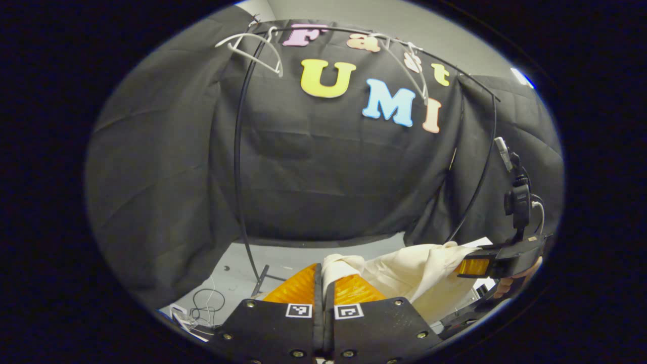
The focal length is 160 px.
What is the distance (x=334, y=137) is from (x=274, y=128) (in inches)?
13.02

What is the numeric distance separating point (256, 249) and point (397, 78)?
1609 mm

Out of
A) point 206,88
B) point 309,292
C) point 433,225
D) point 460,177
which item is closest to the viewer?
point 309,292

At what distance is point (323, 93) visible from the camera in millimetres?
734

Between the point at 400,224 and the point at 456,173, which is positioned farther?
the point at 400,224

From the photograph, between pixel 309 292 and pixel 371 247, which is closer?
pixel 309 292

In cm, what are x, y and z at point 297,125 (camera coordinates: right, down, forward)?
(-13.2, -35.7, 79.8)

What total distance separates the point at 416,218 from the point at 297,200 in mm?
934

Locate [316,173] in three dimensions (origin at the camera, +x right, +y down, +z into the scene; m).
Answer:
(-0.033, -0.078, 0.944)

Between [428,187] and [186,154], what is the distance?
147.2 cm

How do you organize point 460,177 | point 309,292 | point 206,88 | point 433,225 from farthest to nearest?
point 433,225
point 460,177
point 206,88
point 309,292

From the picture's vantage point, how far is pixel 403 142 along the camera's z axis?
32.54 inches

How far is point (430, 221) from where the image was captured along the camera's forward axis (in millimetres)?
1017

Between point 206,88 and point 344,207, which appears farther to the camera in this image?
point 344,207

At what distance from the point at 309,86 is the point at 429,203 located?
1.196m

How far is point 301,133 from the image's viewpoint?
82.2 centimetres

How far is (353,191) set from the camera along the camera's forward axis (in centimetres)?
100.8

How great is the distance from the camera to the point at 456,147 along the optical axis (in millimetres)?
730

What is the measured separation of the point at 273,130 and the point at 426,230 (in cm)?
137.1

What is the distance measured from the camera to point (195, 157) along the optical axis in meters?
0.672

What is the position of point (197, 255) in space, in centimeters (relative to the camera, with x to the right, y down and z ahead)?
(-82.6, 52.9, 73.1)

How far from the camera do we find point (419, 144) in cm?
80.3

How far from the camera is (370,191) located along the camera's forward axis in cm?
100.1
